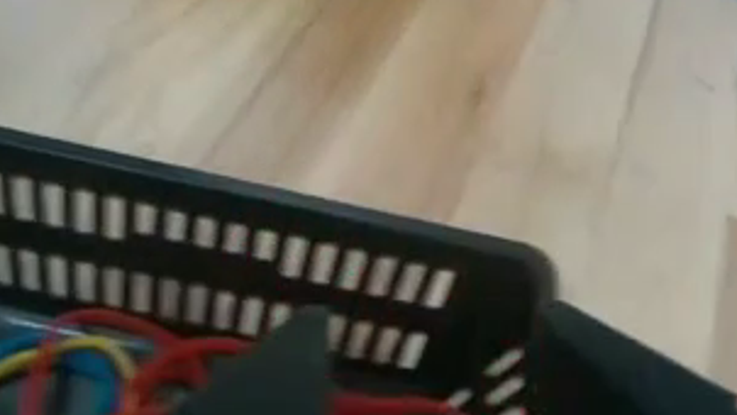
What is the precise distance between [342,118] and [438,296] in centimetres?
8.2

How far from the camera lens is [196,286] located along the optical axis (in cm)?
19.2

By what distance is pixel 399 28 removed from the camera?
30.1cm

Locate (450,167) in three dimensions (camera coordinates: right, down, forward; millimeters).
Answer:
(27, -13, 263)

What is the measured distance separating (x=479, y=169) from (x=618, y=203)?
0.05 metres

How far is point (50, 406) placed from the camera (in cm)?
18.6

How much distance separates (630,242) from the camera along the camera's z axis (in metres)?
0.26

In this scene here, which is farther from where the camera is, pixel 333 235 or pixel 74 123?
pixel 74 123

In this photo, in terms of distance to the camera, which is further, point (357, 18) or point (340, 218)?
point (357, 18)

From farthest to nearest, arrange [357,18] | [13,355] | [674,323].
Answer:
[357,18], [674,323], [13,355]

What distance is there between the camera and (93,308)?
0.20 m

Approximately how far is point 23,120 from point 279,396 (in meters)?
0.20

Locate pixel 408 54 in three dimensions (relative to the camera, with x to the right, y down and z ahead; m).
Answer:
(0.015, -0.057, 0.293)

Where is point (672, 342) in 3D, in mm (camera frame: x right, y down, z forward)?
(92, 41, 238)

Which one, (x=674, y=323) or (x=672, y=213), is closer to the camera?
(x=674, y=323)

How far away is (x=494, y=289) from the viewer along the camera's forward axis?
0.588 feet

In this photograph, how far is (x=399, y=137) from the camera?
26.6cm

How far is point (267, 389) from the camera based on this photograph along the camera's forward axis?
0.254ft

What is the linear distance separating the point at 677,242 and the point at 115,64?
19.5 cm

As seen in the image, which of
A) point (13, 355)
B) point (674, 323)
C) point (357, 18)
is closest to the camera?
point (13, 355)

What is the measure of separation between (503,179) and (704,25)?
5.75 inches

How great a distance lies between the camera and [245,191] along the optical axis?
17.1 centimetres
